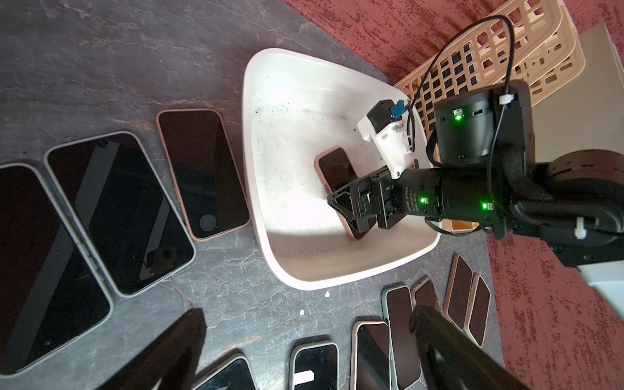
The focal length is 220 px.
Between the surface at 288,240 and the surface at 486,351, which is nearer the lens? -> surface at 288,240
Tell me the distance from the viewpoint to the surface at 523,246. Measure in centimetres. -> 63.5
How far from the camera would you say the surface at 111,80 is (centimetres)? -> 23.9
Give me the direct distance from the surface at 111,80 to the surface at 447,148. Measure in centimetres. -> 36.3
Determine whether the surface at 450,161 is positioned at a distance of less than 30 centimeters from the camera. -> Yep
